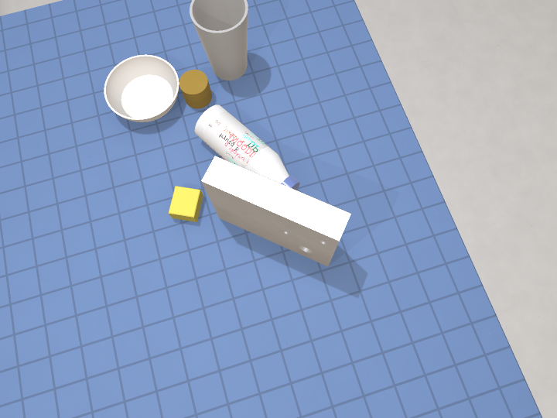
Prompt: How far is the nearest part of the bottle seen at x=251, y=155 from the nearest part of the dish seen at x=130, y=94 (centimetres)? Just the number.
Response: 4.9

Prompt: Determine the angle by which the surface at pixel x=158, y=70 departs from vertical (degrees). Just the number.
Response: 29

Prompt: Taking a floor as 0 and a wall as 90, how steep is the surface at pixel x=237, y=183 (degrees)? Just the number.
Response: 0

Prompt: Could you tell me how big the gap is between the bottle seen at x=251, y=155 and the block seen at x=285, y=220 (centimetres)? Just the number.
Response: 1.7

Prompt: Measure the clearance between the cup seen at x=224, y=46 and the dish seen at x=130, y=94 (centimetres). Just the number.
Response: 4.6

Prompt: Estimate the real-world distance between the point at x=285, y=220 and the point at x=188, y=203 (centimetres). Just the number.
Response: 15.9

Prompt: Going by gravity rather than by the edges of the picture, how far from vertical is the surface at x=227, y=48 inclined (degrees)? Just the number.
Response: 5

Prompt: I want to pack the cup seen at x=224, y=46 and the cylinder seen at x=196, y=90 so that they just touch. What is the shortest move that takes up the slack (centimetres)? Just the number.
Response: 1.8

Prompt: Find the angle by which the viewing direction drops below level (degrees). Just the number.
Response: 72

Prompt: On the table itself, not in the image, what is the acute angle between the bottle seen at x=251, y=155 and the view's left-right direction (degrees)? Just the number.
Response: 43

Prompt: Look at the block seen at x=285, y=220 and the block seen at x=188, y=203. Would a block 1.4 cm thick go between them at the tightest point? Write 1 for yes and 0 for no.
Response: 1

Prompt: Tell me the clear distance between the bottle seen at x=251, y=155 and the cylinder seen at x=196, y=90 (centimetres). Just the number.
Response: 3.0

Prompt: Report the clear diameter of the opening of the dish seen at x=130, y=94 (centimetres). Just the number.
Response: 9.3

